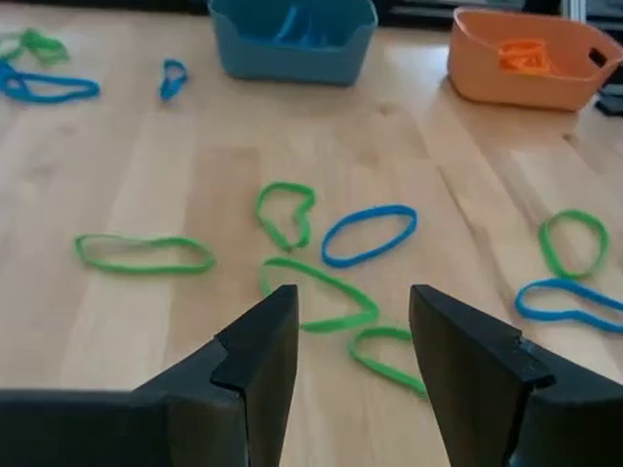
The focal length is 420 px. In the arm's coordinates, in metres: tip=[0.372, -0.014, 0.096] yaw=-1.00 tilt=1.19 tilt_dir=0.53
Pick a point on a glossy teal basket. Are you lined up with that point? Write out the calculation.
Glossy teal basket: at (297, 26)
Going straight down, the gripper lands at: (320, 459)
Error right in the image ≈ -0.028 m
Error up in the image ≈ 0.417 m
Image right, in the arm's axes = (cos(yaw), sin(yaw)) = (cos(-1.00), sin(-1.00)) = (0.540, -0.841)
Image up, in the arm's axes = (-sin(yaw), cos(yaw)) = (0.841, 0.540)
Move = error right × image right + error up × image up = -0.028 × (0.540, -0.841) + 0.417 × (0.841, 0.540) = (0.336, 0.249) m
New position = tip + move = (0.372, -0.014) + (0.336, 0.249) = (0.708, 0.235) m
Length of the move = √(0.336² + 0.249²) = 0.418 m
Lined up (within 0.02 m)? 0.418 ≥ 0.02, so no
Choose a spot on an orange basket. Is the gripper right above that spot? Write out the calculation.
Orange basket: at (535, 60)
Going straight down, the gripper lands at: (320, 459)
Error right in the image ≈ 0.209 m
Error up in the image ≈ 0.358 m
Image right, in the arm's axes = (cos(yaw), sin(yaw)) = (cos(-1.00), sin(-1.00)) = (0.540, -0.841)
Image up, in the arm's axes = (-sin(yaw), cos(yaw)) = (0.841, 0.540)
Move = error right × image right + error up × image up = 0.209 × (0.540, -0.841) + 0.358 × (0.841, 0.540) = (0.414, 0.018) m
New position = tip + move = (0.372, -0.014) + (0.414, 0.018) = (0.786, 0.004) m
Length of the move = √(0.414² + 0.018²) = 0.414 m
Lined up (within 0.02 m)? 0.414 ≥ 0.02, so no
